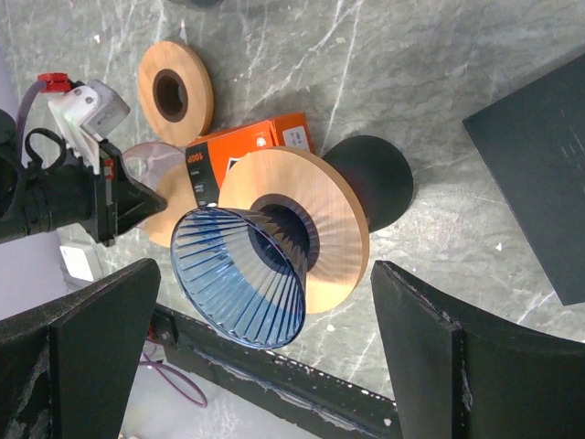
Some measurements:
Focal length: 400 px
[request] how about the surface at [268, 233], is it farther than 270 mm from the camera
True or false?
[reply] False
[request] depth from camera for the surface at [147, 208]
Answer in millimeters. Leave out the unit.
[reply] 445
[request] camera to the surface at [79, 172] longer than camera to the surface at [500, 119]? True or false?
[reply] True
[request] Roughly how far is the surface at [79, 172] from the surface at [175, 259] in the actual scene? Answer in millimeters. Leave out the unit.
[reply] 181
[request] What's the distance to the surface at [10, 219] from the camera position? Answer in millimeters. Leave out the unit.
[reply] 318
